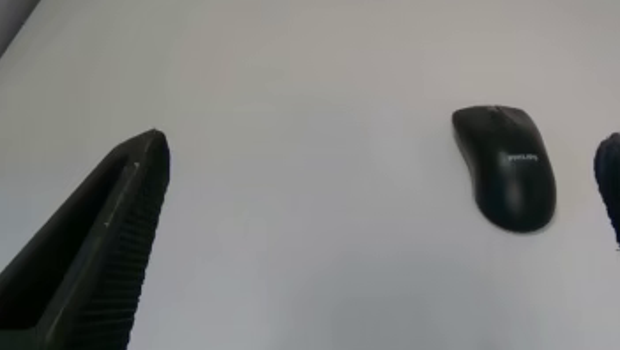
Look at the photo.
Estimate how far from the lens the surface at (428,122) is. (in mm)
447

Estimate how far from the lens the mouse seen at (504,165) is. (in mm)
374

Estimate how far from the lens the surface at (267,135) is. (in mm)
434

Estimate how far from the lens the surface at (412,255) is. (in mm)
358

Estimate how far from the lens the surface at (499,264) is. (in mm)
354

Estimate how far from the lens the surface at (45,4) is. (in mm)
561

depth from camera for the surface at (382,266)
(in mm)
352

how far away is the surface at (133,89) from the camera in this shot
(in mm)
471

